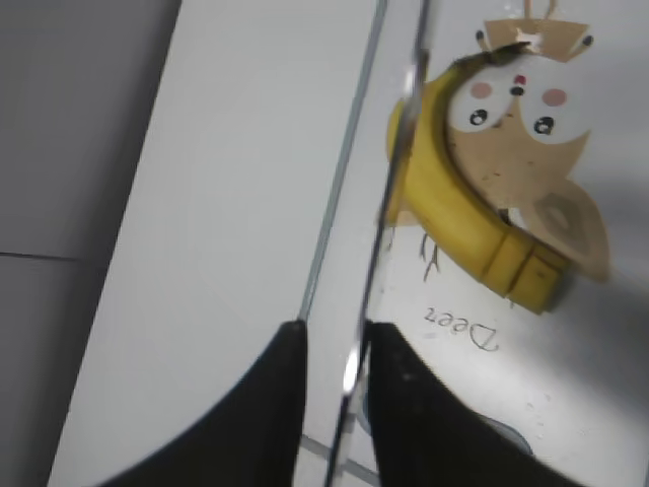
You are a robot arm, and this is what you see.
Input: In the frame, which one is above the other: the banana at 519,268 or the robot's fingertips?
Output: The banana at 519,268 appears above the robot's fingertips in the frame.
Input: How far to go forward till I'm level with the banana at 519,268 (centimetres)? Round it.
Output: About 14 cm along the axis.
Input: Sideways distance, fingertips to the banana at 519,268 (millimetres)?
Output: Close to 98 mm to the right.
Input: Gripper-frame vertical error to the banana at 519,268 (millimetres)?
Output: The gripper should go 41 mm down.
